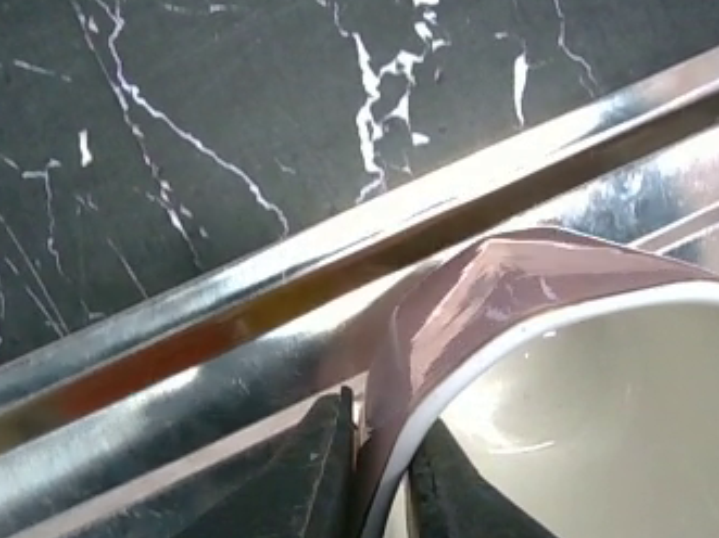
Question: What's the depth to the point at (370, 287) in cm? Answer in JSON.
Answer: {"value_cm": 22.8}

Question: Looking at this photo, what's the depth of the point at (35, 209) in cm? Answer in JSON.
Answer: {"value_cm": 22.3}

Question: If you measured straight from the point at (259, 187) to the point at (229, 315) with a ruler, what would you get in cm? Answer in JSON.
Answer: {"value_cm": 3.5}

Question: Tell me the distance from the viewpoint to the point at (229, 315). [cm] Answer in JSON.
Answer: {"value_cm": 21.9}

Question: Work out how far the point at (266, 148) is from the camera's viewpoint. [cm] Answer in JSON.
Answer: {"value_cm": 22.9}

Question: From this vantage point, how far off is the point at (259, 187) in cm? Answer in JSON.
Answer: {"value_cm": 22.8}

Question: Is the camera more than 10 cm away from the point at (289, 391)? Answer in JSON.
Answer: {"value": true}

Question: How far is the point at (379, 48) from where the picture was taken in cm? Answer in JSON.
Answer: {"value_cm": 23.3}

